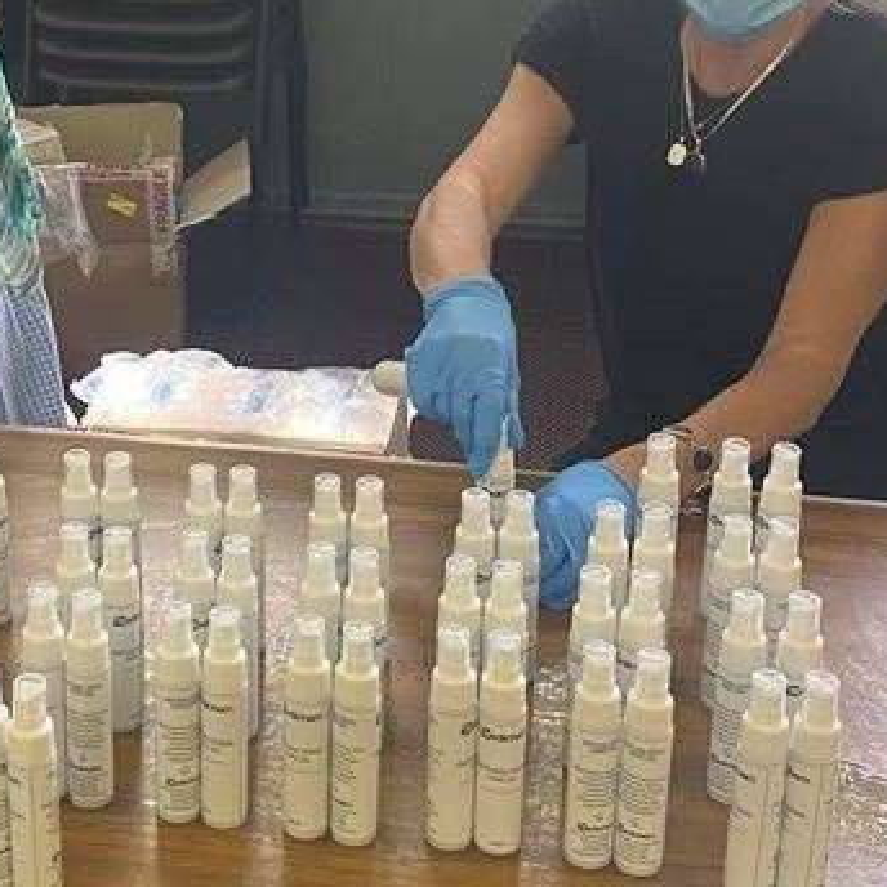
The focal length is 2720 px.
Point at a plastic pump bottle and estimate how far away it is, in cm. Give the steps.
Position in the image: (452, 743)
Endpoints: (447, 852), (455, 625)
Size in the image = √((455 - 447)² + (852 - 625)²) = 227 px
Real size ≈ 14.2 cm
Depth = focal length · real size / size in the image = 2720 · 14.2 / 227 = 170.1 cm
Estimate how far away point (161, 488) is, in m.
2.075
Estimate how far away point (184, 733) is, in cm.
172.8
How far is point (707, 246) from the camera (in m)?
2.369
